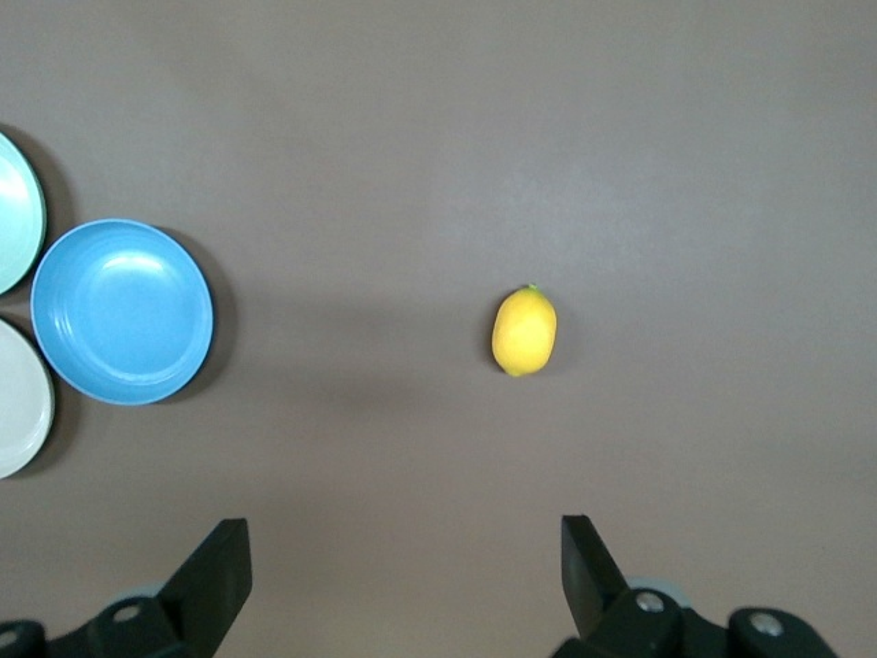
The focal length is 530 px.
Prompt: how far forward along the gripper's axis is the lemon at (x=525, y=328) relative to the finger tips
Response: I'd say 0.355 meters.

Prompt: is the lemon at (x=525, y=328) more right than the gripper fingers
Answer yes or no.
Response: yes

